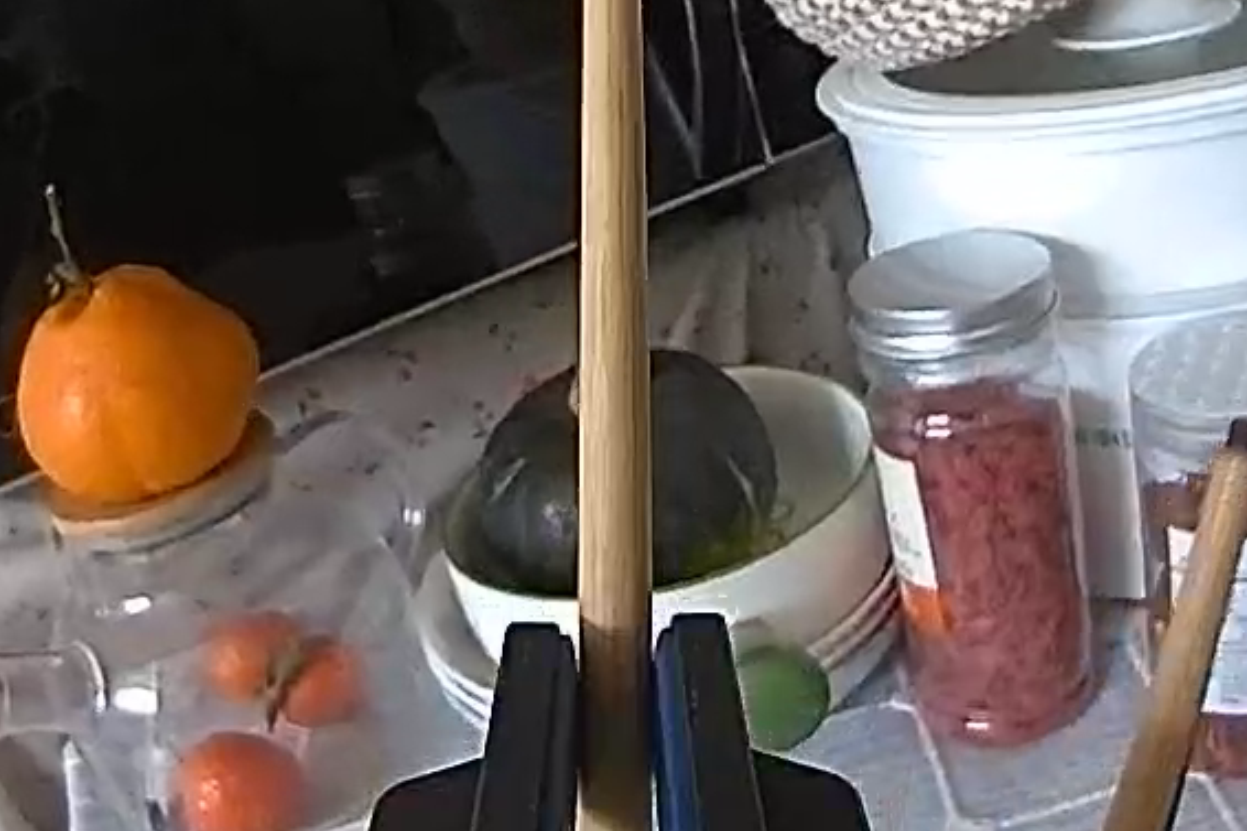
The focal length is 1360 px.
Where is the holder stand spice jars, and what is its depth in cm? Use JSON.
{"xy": [979, 486], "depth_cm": 35.5}
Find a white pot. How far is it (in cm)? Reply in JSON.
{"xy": [1188, 177], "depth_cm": 34.6}
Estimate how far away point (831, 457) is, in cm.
45.5
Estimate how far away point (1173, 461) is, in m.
0.318
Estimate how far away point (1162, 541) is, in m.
0.330
